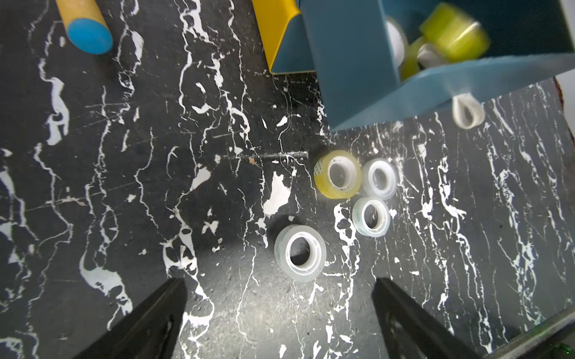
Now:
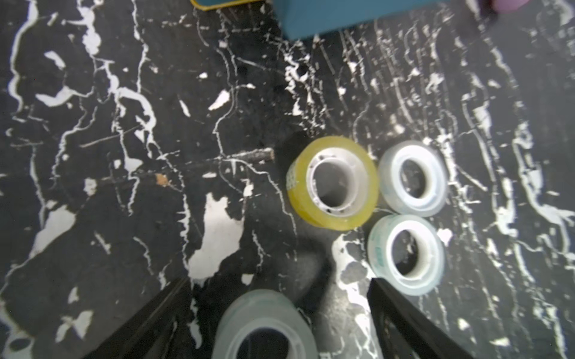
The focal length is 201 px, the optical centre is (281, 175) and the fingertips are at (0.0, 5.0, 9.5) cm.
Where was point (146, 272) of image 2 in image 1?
[243, 207]
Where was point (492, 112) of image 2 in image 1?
[427, 148]
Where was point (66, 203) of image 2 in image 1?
[206, 166]
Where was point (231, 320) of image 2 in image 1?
[285, 234]
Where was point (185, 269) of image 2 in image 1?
[262, 208]
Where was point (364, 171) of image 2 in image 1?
[355, 171]
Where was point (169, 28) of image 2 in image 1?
[258, 76]
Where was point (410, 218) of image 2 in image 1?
[375, 198]
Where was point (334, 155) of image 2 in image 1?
[340, 160]
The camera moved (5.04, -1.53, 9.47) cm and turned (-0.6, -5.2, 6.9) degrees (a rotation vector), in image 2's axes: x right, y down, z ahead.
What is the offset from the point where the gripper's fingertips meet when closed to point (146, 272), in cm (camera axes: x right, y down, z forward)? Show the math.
In image 1: (243, 207)
Lens distortion: small
With the camera's turn undone = (243, 207) rotated by (0.6, 5.2, -6.9) degrees = (266, 208)
Disparity in x = 266 − 146 = 120 px
Pixels from centre = 266 − 281 = -15 px
Depth = (focal length × move right − pixels from centre × move ahead) ÷ disparity = (201 × 5.04 − (-15) × 9.47) ÷ 120 = (1013.04 − (-142.05)) ÷ 120 = 1155.09 ÷ 120 = 9.6 cm
Right of the camera ≈ -6.4 cm
Down from the camera ≈ 4.4 cm
Offset = (right, down, depth) − fingertips = (-6.4, 4.4, 9.6) − (0.0, 5.0, 9.5) = (-6.4, -0.6, 0.1) cm
Between the fingers? no
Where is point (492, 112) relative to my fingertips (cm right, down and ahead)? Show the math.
In image 1: (427, 148)
Lens distortion: small
With the camera's turn undone = (427, 148) rotated by (0.6, 5.2, -6.9) degrees = (452, 124)
Disparity in x = 452 − 492 = -40 px
Pixels from centre = 452 − 281 = 171 px
Depth = (focal length × move right − pixels from centre × move ahead) ÷ disparity = (201 × 5.04 − 171 × 9.47) ÷ (-40) = (1013.04 − 1619.37) ÷ (-40) = -606.33 ÷ (-40) = 15.2 cm
Right of the camera ≈ 16.0 cm
Down from the camera ≈ -4.4 cm
Offset = (right, down, depth) − fingertips = (16.0, -4.4, 15.2) − (0.0, 5.0, 9.5) = (16.0, -9.4, 5.7) cm
Between the fingers? no
